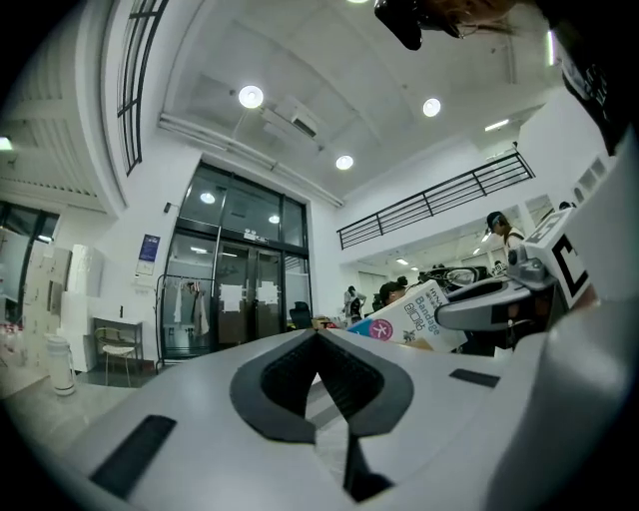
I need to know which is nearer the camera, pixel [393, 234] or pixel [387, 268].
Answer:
Pixel [393, 234] is closer to the camera.
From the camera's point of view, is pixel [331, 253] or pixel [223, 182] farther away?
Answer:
The more distant is pixel [331, 253].
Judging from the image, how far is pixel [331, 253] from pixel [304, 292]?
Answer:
It's about 161cm.
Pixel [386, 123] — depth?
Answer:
I'd say 342cm.
